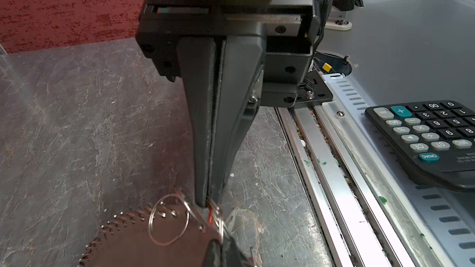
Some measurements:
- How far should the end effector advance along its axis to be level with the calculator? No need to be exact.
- approx. 130 mm
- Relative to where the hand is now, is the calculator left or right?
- right
